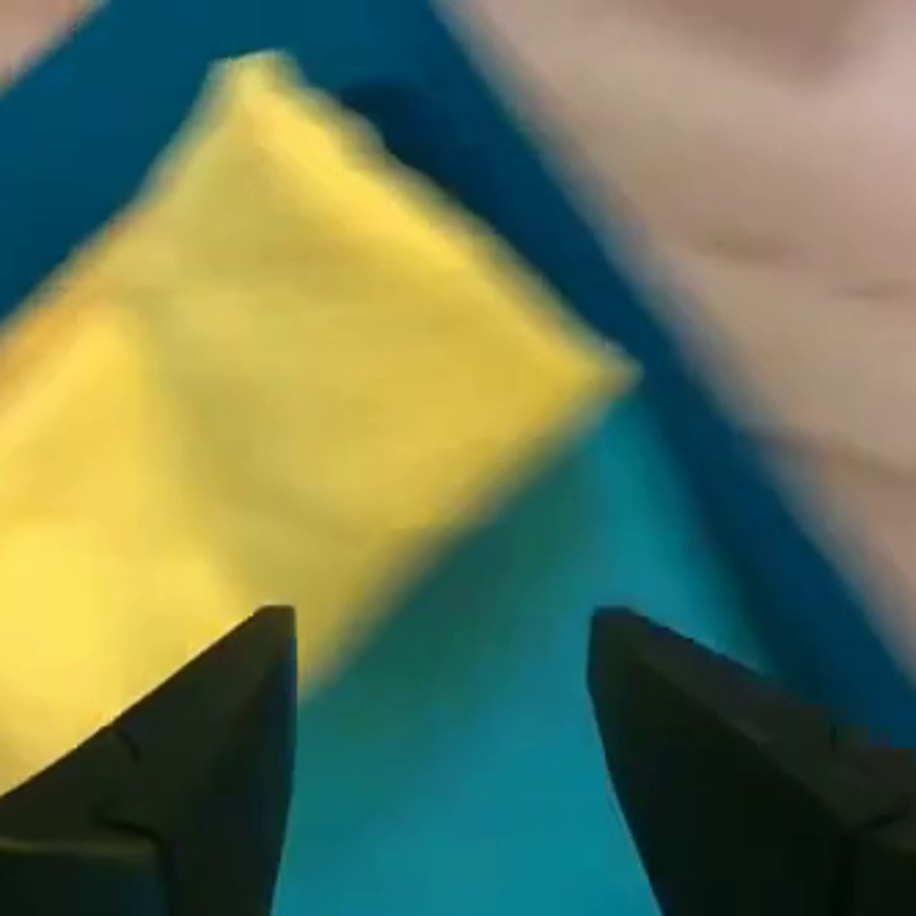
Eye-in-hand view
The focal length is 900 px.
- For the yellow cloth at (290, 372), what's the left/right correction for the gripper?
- The TCP must translate sideways to align with the yellow cloth, by 29mm to the left.
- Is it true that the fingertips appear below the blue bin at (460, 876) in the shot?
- No.
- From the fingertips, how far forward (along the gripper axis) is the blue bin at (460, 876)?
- The approach depth from the fingertips to the blue bin is about 81mm.
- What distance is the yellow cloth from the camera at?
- The yellow cloth sits 176mm from the camera.
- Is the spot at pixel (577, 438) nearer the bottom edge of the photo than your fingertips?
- No.
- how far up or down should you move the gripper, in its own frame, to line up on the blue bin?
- In the eye-in-hand camera, the up/down gap between the gripper's aim and the blue bin is 112mm down.
